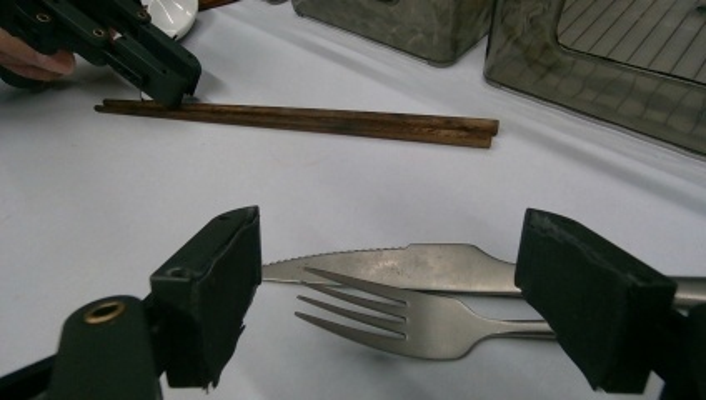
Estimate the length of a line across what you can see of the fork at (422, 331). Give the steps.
Real size ≈ 2.1 cm
Edges: (417, 356), (430, 296)
Apparent size = √((430 - 417)² + (356 - 296)²) = 61 px
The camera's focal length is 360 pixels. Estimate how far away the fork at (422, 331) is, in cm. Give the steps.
Distance from the camera = focal length × real size / apparent size = 360 × 2.1 / 61 = 12.4 cm
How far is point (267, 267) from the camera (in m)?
0.15
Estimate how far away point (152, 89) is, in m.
0.21
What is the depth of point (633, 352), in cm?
6.4
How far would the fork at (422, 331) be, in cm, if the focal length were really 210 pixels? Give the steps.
Distance from the camera = focal length × real size / apparent size = 210 × 2.1 / 61 = 7.2 cm
